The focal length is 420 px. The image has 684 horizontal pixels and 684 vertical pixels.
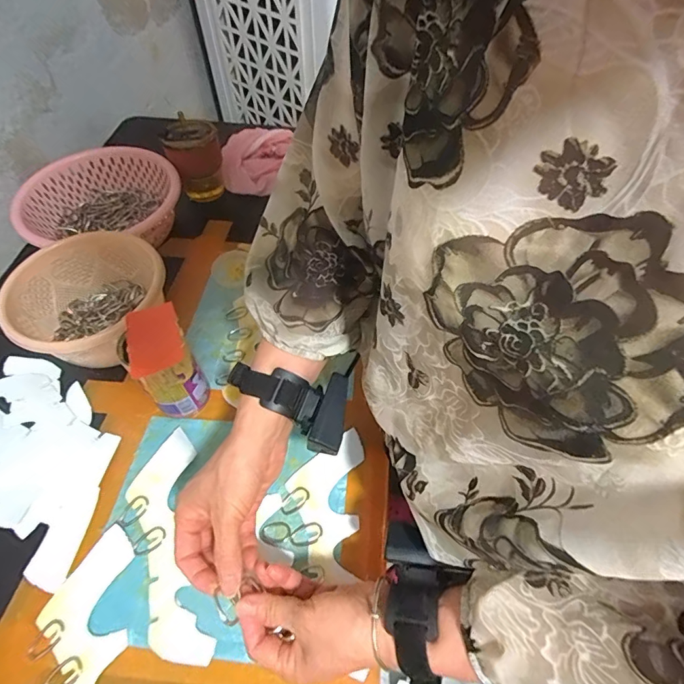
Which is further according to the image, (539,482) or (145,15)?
(145,15)

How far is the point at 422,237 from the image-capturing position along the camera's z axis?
8.18 inches

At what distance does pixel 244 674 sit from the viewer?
1.277 feet

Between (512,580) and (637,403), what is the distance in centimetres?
17.1

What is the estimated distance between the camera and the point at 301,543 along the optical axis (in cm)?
44.4

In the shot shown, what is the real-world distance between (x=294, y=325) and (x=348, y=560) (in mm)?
247

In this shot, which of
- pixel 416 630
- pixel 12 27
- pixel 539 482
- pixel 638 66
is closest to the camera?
pixel 638 66

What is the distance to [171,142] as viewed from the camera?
630 millimetres

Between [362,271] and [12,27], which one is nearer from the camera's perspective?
[362,271]

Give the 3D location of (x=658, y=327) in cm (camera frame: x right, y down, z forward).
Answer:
(10.4, -0.5, 13.6)

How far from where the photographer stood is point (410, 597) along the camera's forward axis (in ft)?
1.017

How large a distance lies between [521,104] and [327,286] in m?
0.225

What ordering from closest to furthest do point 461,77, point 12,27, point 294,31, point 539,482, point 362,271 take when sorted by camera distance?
point 461,77 → point 539,482 → point 362,271 → point 12,27 → point 294,31

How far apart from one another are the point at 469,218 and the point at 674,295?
84 millimetres

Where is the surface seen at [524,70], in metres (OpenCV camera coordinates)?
(0.069, -0.102, 0.154)

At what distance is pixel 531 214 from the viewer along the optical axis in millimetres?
174

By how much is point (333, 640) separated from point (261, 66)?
1.080 m

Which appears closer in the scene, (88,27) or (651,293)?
(651,293)

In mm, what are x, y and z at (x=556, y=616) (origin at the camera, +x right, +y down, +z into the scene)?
(122, 155, 245)

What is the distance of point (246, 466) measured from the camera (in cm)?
34.8

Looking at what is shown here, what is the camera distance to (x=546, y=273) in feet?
0.576

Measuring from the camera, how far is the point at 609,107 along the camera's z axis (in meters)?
0.144

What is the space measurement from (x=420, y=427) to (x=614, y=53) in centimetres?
22.3
